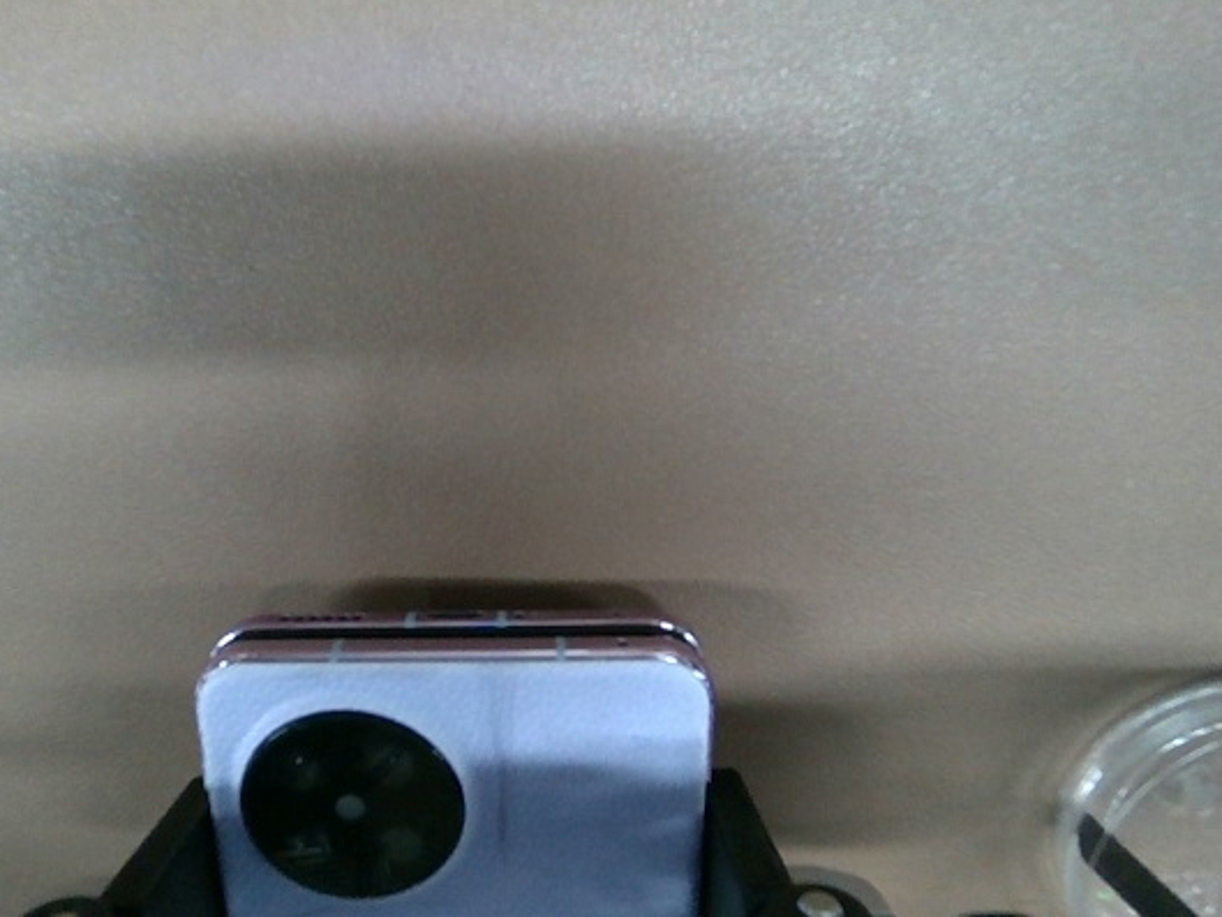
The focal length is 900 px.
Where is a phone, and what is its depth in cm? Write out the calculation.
Position in the image: (456, 798)
Edge pixels: (213, 817), (701, 817)
Apparent size = 701 - 213 = 488 px
Actual size ≈ 7.0 cm
Distance from the camera = focal length * actual size / apparent size = 900 * 7.0 / 488 = 12.9 cm
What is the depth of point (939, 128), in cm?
11.8
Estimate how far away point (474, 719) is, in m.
0.123
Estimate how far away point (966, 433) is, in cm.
12.9
